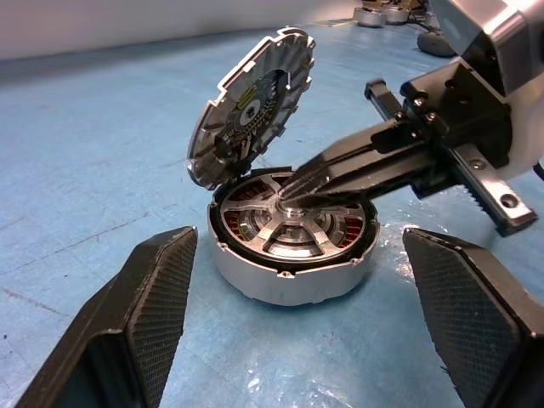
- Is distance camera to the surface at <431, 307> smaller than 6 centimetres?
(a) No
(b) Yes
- (a) No
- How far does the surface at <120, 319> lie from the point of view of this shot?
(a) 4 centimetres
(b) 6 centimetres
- (b) 6 centimetres
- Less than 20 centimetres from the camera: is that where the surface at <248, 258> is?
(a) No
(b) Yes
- (b) Yes
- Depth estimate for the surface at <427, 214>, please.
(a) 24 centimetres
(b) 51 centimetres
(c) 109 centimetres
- (a) 24 centimetres
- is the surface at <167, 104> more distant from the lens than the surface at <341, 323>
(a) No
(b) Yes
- (b) Yes
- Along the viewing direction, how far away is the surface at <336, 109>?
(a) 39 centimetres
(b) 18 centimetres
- (a) 39 centimetres
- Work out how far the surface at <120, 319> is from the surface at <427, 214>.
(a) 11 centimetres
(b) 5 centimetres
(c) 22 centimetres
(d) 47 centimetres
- (c) 22 centimetres
